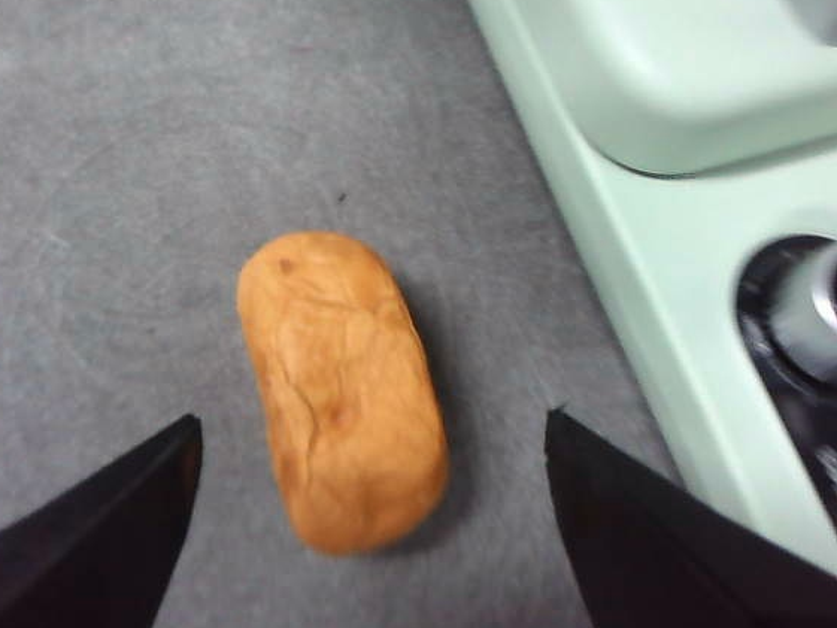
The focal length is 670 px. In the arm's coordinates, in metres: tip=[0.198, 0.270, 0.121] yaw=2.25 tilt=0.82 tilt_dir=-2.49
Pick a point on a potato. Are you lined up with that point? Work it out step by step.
Potato: at (342, 390)
Where the gripper would land if lowered vertically: (368, 477)
Error right in the picture ~ -0.007 m
Error up in the picture ~ 0.022 m
Picture right, in the arm's axes = (cos(yaw), sin(yaw)) = (cos(2.25), sin(2.25)) = (-0.628, 0.778)
Picture up, in the arm's axes = (-sin(yaw), cos(yaw)) = (-0.778, -0.628)
Move = error right * picture right + error up * picture up = -0.007 * (-0.628, 0.778) + 0.022 * (-0.778, -0.628) = (-0.013, -0.019) m
Target = tip + move = (0.198, 0.270) + (-0.013, -0.019) = (0.185, 0.251) m
Distance to move = sqrt((-0.013)**2 + (-0.019)**2) = 0.023 m
Lined up (within 0.02 m)? 0.023 >= 0.02, so no
